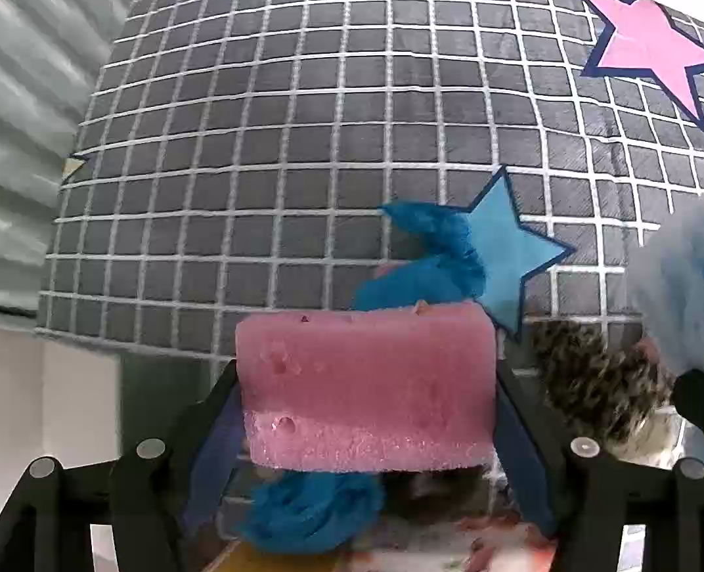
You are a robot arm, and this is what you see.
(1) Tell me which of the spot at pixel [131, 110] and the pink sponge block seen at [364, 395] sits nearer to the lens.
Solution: the pink sponge block seen at [364, 395]
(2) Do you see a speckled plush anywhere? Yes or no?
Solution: yes
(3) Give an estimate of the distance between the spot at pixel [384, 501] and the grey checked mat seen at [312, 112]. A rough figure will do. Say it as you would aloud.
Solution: twelve inches
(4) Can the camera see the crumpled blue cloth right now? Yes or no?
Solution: yes
